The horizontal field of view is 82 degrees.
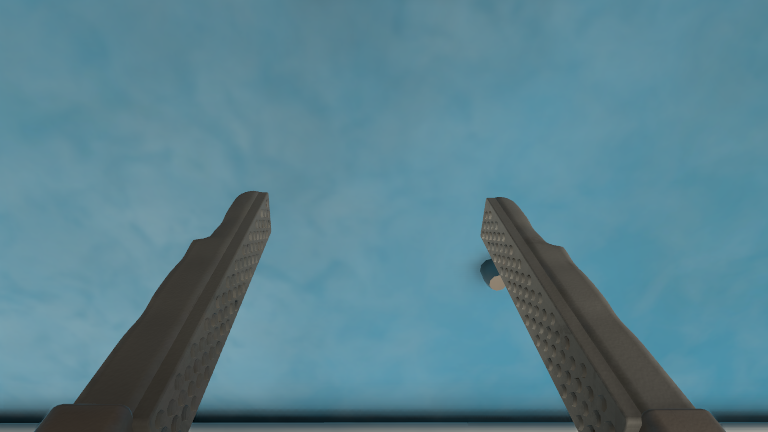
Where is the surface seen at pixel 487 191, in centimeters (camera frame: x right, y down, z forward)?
(6.6, -1.6, 27.9)

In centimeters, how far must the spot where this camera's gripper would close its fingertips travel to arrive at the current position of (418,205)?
11.6

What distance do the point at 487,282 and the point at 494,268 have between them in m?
0.01

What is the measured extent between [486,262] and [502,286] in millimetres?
20

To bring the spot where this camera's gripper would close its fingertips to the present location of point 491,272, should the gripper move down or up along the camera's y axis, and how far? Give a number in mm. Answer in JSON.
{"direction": "down", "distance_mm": 38}

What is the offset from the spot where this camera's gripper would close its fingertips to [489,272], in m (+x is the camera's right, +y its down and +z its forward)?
(0.072, 0.038, 0.121)

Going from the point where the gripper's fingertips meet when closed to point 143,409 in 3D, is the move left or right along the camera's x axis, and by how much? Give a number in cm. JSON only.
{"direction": "left", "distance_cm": 3.8}

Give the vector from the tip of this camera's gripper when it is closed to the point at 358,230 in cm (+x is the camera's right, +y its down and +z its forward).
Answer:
(-1.4, 1.0, 11.9)

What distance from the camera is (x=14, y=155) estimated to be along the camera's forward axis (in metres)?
0.26

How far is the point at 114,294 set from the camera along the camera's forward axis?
302 millimetres

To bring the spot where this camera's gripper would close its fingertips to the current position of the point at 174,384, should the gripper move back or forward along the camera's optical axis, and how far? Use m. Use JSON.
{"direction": "back", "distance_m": 0.086}

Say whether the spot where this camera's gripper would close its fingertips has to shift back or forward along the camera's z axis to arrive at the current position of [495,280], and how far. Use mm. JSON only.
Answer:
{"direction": "forward", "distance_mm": 118}

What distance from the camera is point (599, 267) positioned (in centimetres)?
30.7

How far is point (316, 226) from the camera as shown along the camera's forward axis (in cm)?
28.5

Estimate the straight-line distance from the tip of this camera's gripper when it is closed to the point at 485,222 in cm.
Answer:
4.1

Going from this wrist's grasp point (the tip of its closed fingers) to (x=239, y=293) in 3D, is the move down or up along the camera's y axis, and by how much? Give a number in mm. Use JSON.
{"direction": "down", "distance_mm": 22}

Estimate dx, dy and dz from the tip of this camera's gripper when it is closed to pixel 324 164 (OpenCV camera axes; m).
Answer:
(-0.034, -0.031, 0.099)

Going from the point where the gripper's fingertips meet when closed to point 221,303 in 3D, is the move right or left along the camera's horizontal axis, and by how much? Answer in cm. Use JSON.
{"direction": "left", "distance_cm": 3.7}

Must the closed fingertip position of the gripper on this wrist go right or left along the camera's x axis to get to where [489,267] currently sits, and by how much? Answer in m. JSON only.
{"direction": "right", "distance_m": 0.072}
